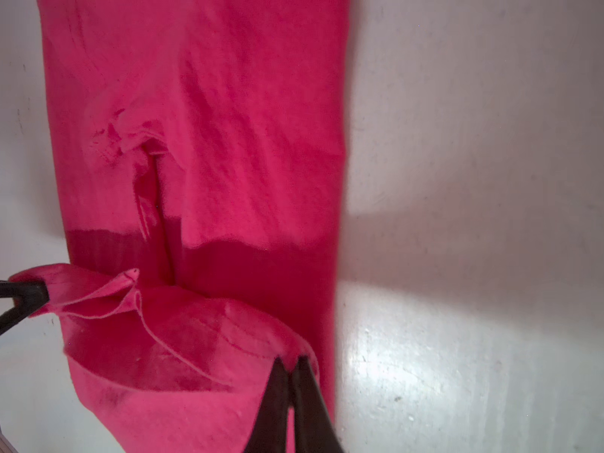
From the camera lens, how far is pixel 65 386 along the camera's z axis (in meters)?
0.284

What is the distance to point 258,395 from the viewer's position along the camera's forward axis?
0.133 m

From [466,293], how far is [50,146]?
32.2 cm

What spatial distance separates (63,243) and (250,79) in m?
0.249

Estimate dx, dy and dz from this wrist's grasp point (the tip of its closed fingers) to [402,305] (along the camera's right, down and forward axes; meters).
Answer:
(0.049, -0.018, 0.019)

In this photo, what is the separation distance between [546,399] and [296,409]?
95mm

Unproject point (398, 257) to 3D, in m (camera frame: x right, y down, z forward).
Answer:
(0.041, 0.012, 0.111)

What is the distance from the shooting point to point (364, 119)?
0.105 meters

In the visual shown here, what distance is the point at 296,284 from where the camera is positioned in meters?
0.126

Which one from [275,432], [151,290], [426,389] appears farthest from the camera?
[151,290]

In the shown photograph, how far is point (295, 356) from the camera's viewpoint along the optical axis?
93mm

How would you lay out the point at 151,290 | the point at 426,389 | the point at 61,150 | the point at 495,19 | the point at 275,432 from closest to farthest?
the point at 275,432 < the point at 495,19 < the point at 426,389 < the point at 151,290 < the point at 61,150

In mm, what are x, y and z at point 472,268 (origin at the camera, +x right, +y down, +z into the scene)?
(65, 15, 101)

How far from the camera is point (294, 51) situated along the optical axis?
0.342 feet

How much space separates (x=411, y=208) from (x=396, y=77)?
4.8 centimetres

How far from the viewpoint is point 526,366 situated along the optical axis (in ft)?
0.324

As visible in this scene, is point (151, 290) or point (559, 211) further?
point (151, 290)

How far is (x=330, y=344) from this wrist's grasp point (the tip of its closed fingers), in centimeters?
4.0

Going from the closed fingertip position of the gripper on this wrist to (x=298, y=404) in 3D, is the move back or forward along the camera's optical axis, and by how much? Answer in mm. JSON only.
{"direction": "back", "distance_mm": 24}

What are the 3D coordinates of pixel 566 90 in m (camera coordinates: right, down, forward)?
(0.081, -0.039, 0.083)

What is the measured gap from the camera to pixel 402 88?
0.099 metres

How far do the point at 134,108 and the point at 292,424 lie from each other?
16.0cm

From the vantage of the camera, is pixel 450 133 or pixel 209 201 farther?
pixel 209 201

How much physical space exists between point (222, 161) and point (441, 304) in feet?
0.371

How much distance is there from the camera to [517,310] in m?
0.097

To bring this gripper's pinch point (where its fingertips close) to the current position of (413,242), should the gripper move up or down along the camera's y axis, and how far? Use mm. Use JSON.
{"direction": "up", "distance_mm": 43}

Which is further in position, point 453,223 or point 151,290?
point 151,290
